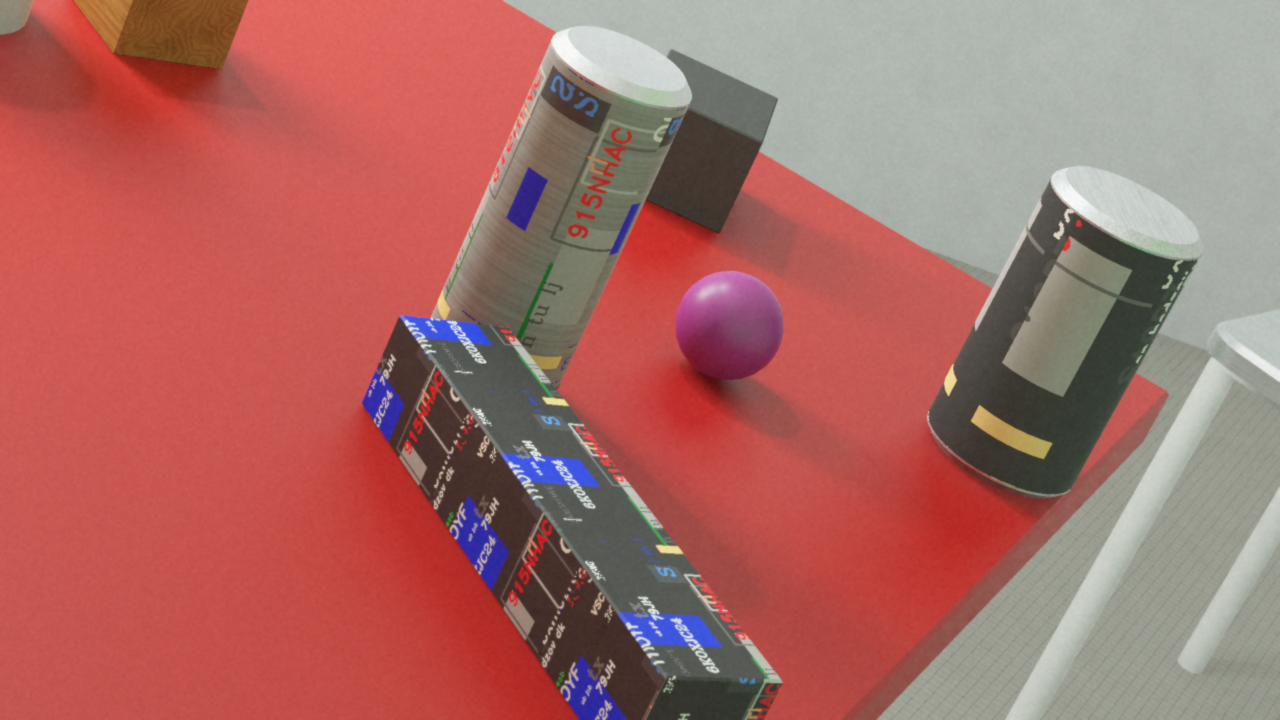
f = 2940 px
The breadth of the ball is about 0.042 m.
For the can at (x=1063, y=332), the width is 0.065 m.
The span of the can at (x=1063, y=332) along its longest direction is 0.134 m.
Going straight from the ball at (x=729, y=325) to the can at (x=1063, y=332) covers 0.131 m.
